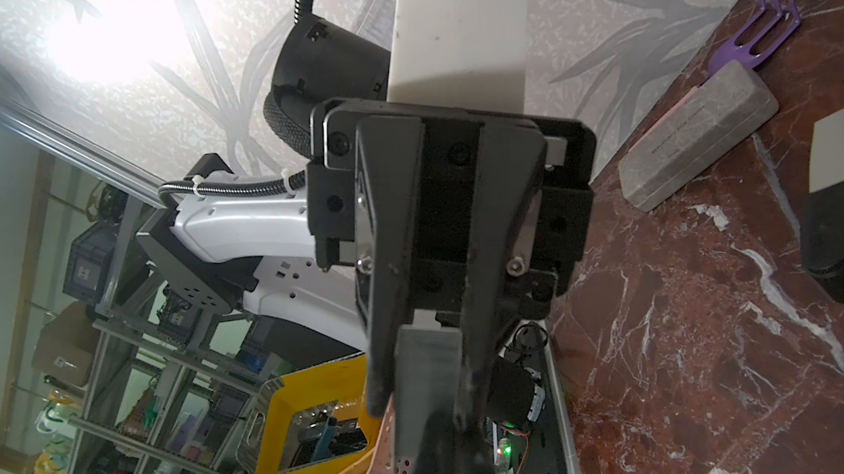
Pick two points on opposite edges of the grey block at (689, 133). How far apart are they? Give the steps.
Real size: about 7.0 cm
Opposite edges: (670, 111), (713, 162)
Size in the image = sqrt((713 - 670)^2 + (162 - 111)^2) = 67 px
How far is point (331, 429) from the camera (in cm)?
75.7
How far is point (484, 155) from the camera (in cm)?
12.1
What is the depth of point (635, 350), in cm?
41.7
